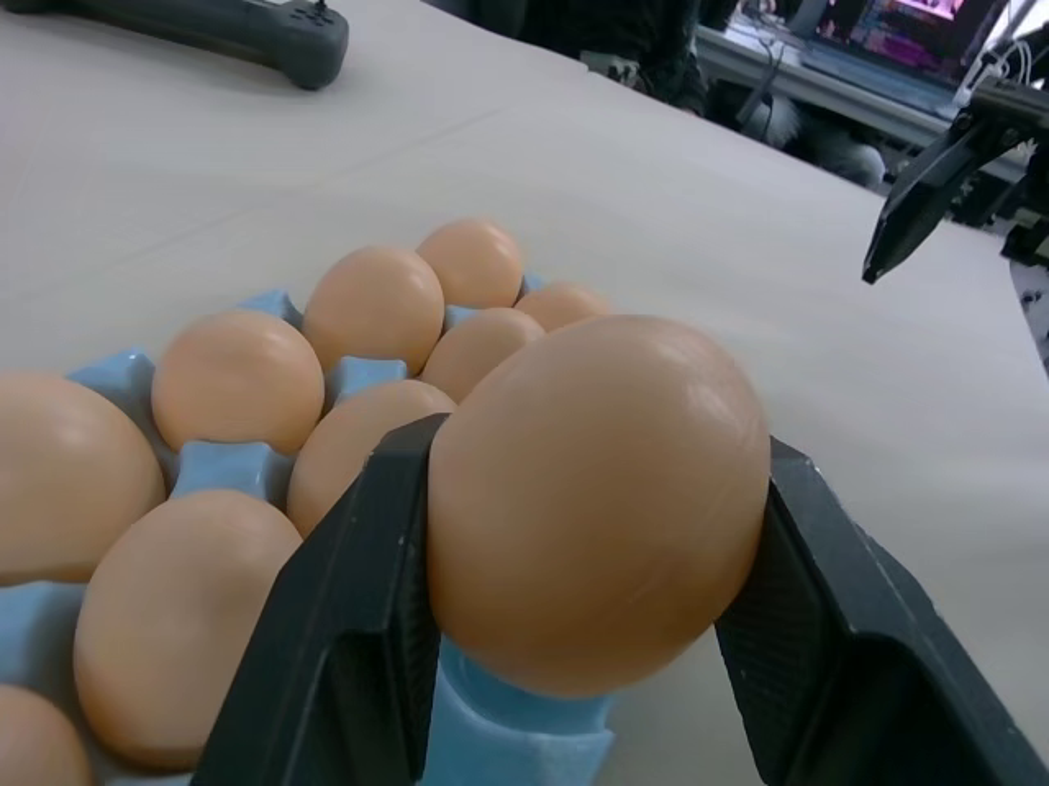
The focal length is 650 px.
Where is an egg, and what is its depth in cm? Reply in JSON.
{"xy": [599, 474], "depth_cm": 6.7}
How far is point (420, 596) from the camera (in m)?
0.068
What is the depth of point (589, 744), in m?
0.107
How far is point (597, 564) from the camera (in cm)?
6.7
